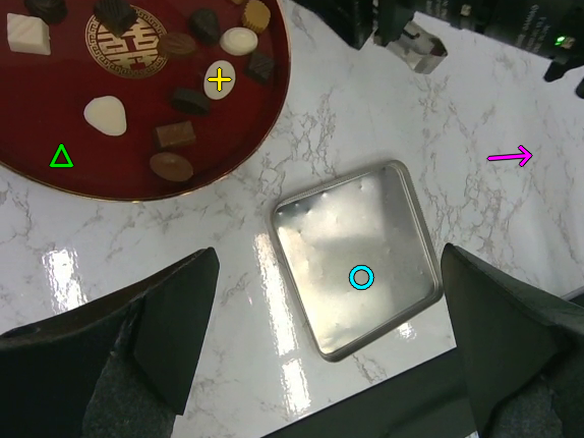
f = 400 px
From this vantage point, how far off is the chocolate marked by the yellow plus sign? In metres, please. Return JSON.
{"estimate_m": 0.383}
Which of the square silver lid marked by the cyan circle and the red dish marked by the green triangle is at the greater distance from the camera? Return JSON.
{"estimate": "square silver lid"}
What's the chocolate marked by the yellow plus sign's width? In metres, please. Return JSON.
{"estimate_m": 0.030}
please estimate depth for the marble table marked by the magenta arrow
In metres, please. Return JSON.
{"estimate_m": 0.608}
